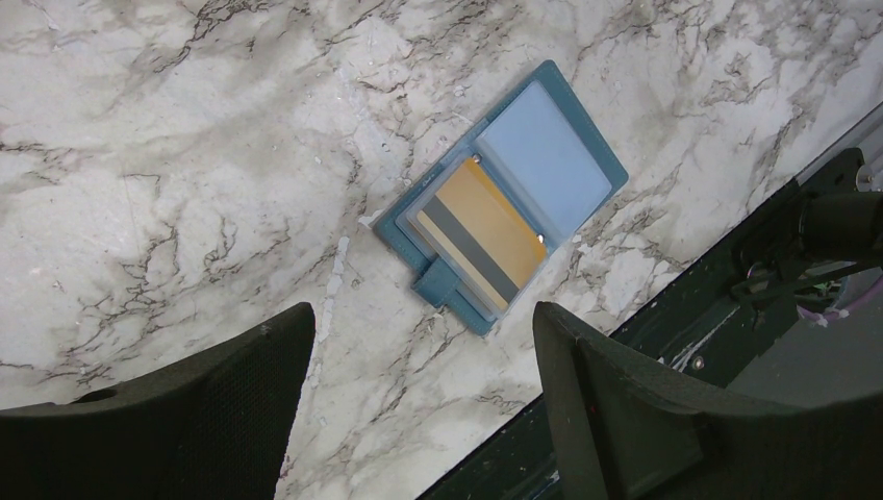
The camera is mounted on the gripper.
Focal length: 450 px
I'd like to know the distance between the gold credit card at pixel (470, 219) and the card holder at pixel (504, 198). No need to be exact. ~3 cm.
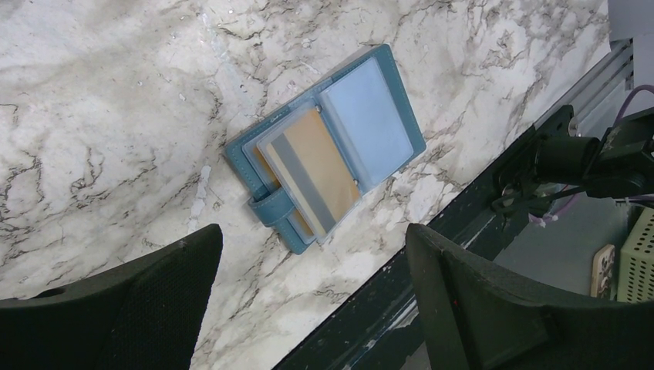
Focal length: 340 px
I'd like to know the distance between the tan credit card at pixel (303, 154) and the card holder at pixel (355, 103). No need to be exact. ~6 cm.
